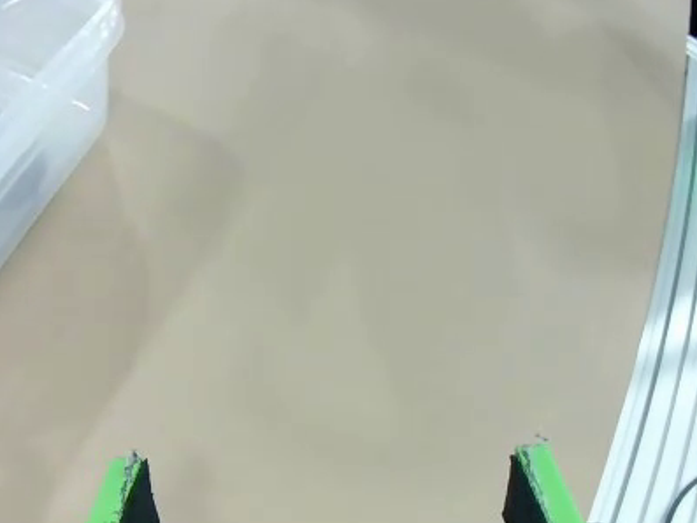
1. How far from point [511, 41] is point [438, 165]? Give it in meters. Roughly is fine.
0.18 m
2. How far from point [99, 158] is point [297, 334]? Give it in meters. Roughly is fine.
0.18 m
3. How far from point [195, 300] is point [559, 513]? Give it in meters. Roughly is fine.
0.30 m
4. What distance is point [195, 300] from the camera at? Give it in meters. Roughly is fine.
0.37 m
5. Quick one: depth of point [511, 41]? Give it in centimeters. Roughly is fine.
55 cm
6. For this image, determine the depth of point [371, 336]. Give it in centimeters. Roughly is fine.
38 cm
